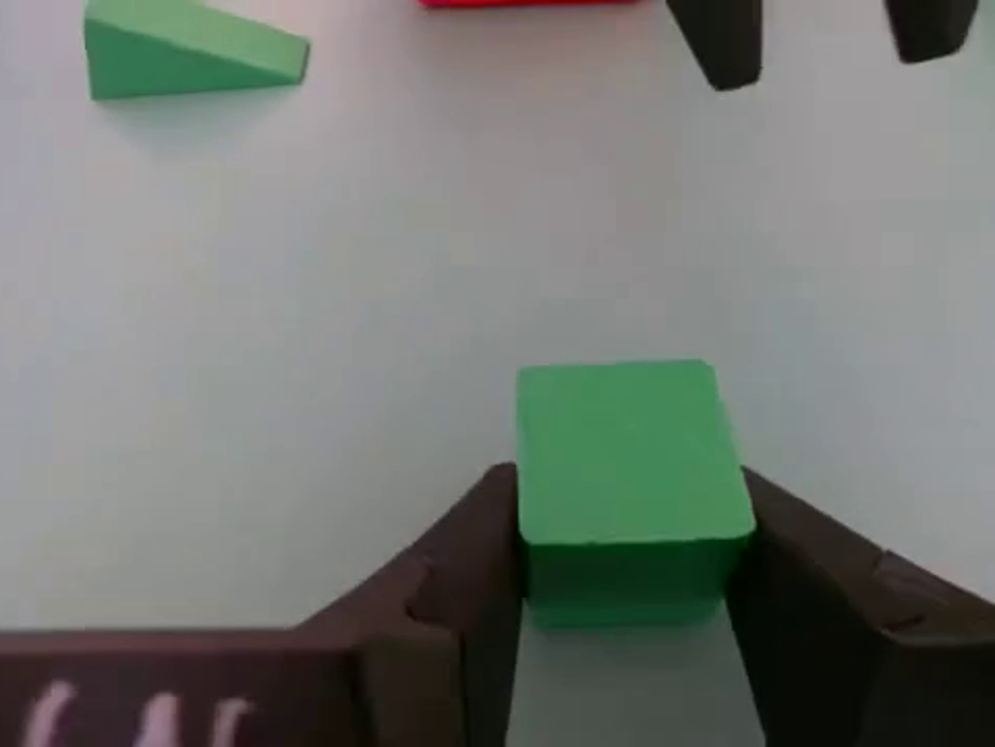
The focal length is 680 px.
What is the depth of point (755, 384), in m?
0.134
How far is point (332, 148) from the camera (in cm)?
18.7
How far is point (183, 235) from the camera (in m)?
0.162
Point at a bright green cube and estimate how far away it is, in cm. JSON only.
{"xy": [631, 488], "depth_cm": 8.8}
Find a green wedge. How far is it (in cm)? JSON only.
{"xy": [187, 50], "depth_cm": 19.6}
